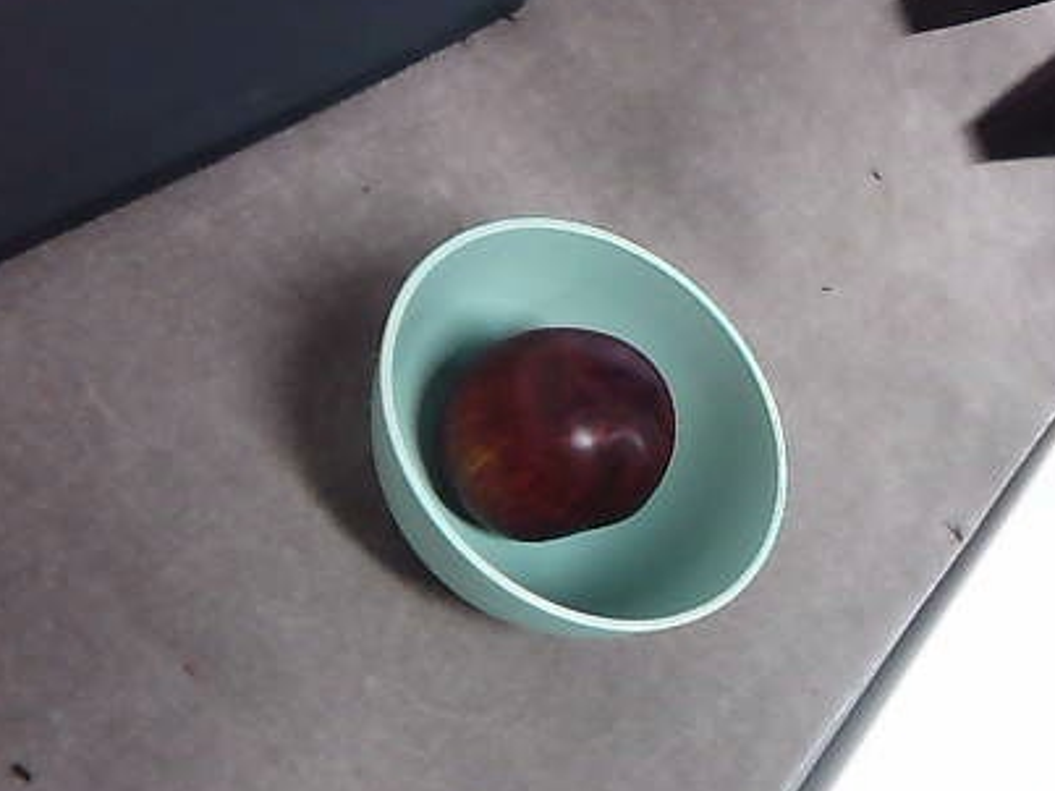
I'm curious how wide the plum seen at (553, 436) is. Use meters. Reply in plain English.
To grasp the plum seen at (553, 436), the gripper must open about 0.065 m.
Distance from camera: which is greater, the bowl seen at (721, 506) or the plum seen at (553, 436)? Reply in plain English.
Between the bowl seen at (721, 506) and the plum seen at (553, 436), the one lying at greater depth is the bowl.
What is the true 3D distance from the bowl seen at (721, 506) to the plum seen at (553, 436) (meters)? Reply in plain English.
The distance separating the bowl seen at (721, 506) and the plum seen at (553, 436) is roughly 0.068 m.
